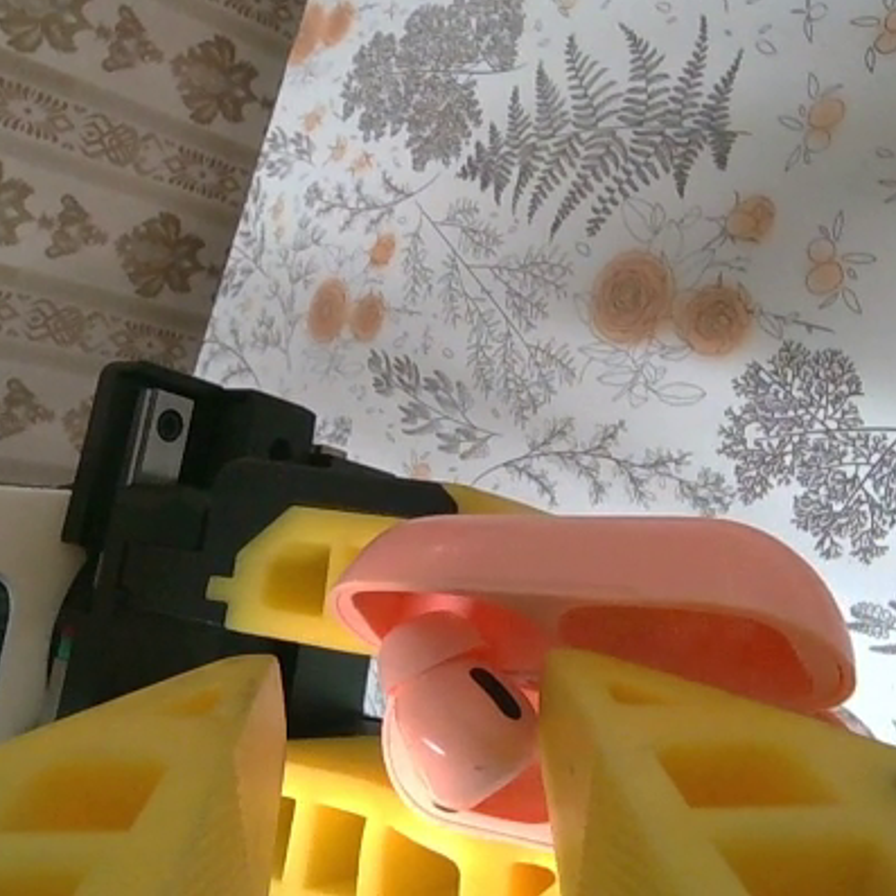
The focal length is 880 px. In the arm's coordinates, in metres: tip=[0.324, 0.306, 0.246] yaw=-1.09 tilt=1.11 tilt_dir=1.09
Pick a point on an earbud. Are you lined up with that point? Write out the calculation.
Earbud: pixel (457, 718)
Going straight down, the gripper lands at: (412, 691)
Gap right in the image ≈ 0.004 m
Gap up in the image ≈ -0.002 m
Image right, in the arm's axes = (cos(yaw), sin(yaw)) = (cos(-1.09), sin(-1.09)) = (0.462, -0.887)
Image up, in the arm's axes = (-sin(yaw), cos(yaw)) = (0.887, 0.462)
Move = gap right × image right + gap up × image up = 0.004 × (0.462, -0.887) + (-0.002) × (0.887, 0.462) = (0.000, -0.004) m
Target = tip + move = (0.324, 0.306) + (0.000, -0.004) = (0.324, 0.302) m
Length of the move = √(0.000² + (-0.004)²) = 0.004 m
Lined up (within 0.02 m)? 0.004 < 0.02, so yes
